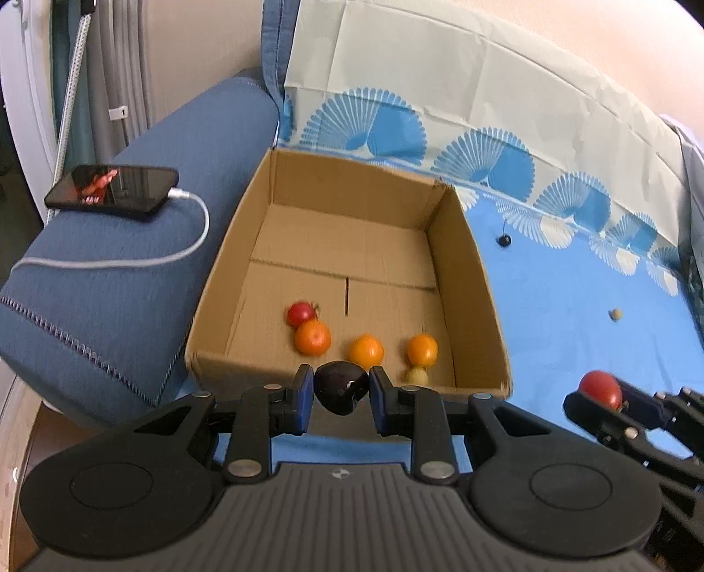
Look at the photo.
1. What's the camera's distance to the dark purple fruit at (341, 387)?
Its depth is about 0.136 metres.
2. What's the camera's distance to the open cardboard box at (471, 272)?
Its depth is about 0.371 metres.
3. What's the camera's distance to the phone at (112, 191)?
Its depth is about 0.265 metres.
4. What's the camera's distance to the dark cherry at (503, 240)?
Its depth is about 0.592 metres.
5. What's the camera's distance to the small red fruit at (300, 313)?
Its depth is about 0.360 metres.
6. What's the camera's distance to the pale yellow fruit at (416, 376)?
Its depth is about 0.336 metres.
